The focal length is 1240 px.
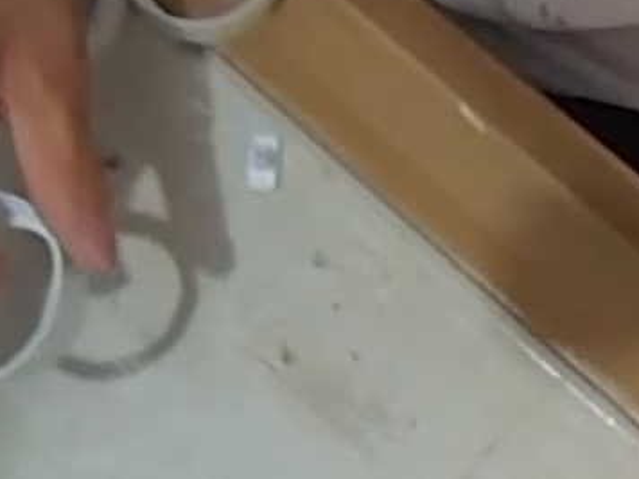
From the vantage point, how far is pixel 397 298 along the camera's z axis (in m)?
0.419

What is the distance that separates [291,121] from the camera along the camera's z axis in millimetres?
438

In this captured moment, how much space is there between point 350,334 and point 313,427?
0.109ft

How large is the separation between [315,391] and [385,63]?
0.385ft

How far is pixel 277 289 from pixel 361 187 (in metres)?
0.045

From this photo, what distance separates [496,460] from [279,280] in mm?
94

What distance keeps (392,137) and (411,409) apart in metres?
0.094

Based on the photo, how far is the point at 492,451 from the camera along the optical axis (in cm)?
40.3

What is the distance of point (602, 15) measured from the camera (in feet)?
1.164

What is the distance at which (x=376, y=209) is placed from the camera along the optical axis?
16.83 inches

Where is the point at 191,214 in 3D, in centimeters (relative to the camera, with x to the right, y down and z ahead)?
(-4.4, -0.9, 43.8)

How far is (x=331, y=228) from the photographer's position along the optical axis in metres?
0.428

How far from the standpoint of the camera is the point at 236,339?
419mm

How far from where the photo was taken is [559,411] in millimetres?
403

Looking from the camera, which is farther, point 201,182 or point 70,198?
point 201,182

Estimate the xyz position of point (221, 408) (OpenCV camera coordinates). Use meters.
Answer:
(-0.031, 0.055, 0.412)

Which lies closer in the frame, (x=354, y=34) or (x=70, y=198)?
(x=70, y=198)

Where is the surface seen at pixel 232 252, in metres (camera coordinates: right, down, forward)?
(-0.029, 0.004, 0.431)

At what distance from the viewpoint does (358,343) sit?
1.365 ft
